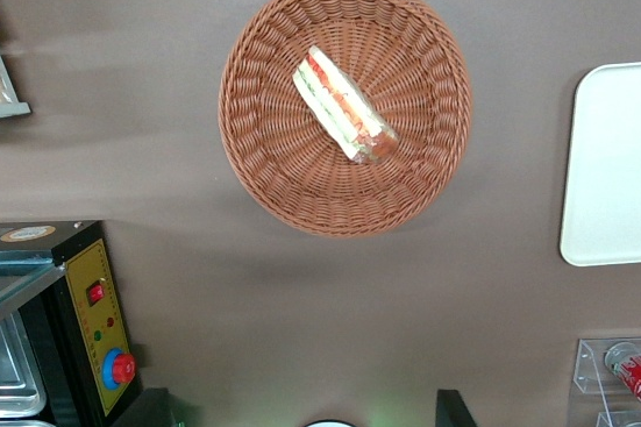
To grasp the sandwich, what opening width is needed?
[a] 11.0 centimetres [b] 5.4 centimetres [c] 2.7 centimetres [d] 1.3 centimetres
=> b
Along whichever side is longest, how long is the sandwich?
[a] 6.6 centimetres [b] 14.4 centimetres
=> b
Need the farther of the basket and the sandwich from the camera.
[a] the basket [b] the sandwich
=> a
